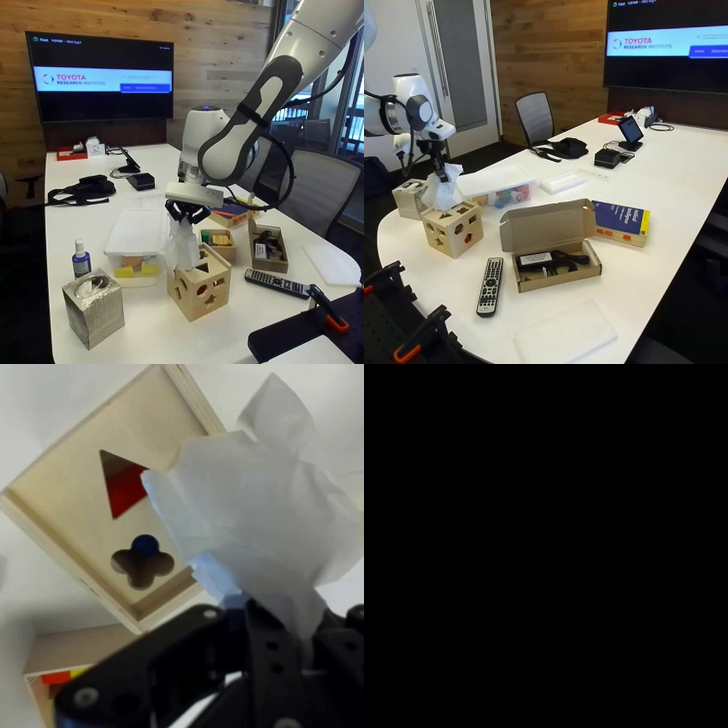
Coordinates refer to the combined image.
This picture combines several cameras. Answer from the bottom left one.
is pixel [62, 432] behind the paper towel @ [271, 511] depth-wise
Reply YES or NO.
YES.
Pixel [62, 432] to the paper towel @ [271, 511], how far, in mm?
277 millimetres.
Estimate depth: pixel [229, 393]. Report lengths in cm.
35.4 centimetres.
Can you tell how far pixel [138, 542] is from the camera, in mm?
274 millimetres.
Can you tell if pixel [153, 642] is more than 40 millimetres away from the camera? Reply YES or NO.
YES.
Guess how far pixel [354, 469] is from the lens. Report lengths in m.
0.400 metres.
